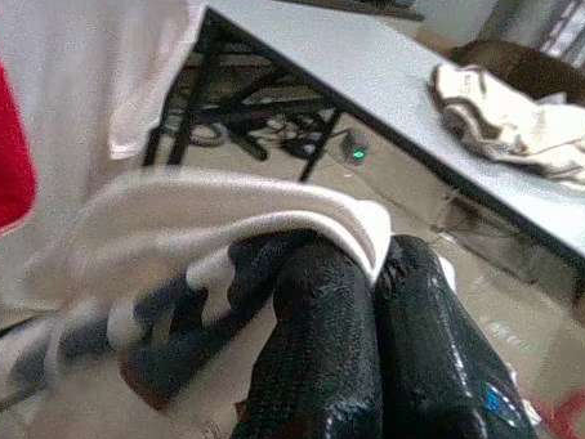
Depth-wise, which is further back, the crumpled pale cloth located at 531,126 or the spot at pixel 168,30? The crumpled pale cloth located at 531,126 is further.
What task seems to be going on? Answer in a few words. Handling clothes or cloth, perhaps folding
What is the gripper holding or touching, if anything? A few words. A white and dark patterned cloth
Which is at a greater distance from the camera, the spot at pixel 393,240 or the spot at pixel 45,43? The spot at pixel 45,43.
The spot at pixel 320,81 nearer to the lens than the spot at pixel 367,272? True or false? False
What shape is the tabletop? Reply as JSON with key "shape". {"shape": "rectangular"}
